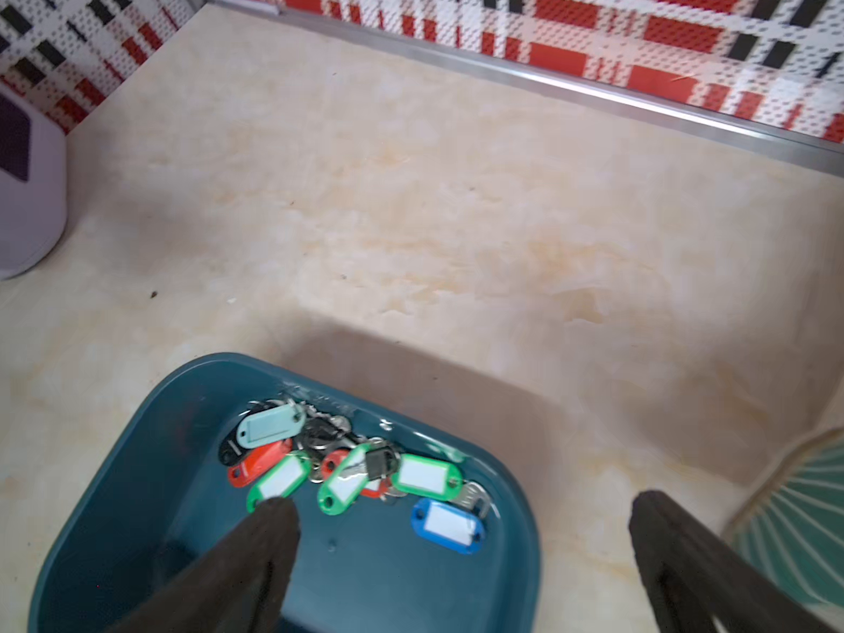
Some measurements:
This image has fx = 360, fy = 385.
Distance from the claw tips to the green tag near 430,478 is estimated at sixteen centimetres.
